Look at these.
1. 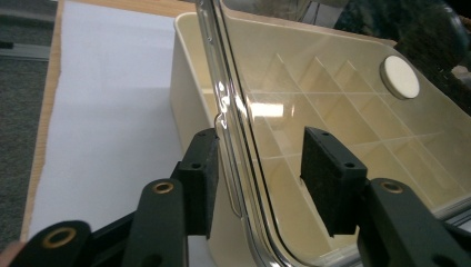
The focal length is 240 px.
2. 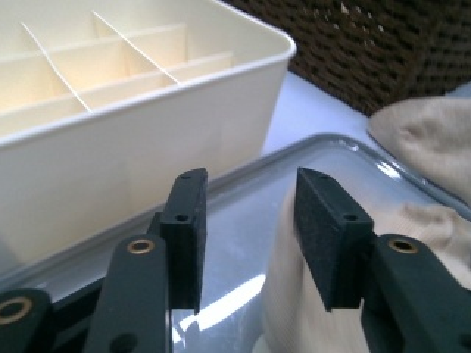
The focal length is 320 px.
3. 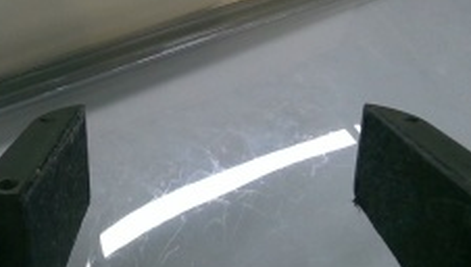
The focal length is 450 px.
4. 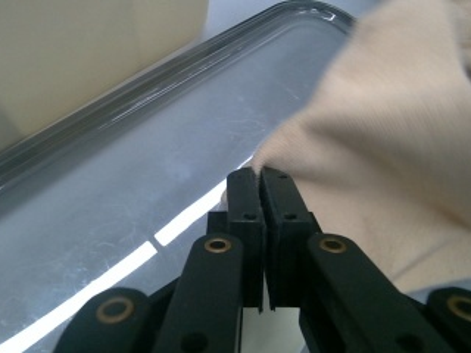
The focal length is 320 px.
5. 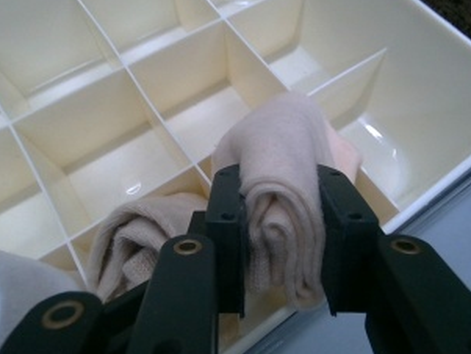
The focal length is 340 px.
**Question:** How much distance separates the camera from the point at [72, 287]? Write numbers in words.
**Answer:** thirteen centimetres

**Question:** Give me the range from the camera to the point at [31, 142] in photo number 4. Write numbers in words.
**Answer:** twelve centimetres

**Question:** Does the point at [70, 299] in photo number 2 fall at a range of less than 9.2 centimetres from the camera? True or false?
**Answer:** true

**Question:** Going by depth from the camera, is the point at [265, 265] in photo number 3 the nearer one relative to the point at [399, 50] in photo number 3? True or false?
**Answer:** true

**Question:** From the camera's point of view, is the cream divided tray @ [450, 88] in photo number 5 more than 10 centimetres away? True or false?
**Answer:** true

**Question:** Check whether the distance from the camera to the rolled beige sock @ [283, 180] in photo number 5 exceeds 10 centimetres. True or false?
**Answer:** false

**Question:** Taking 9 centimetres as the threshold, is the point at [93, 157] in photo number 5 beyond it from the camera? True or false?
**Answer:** true

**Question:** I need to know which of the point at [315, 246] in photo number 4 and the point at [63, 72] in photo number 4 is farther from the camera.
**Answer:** the point at [63, 72] in photo number 4

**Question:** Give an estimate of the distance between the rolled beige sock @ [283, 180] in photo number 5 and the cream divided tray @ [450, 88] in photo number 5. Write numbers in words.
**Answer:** twelve centimetres

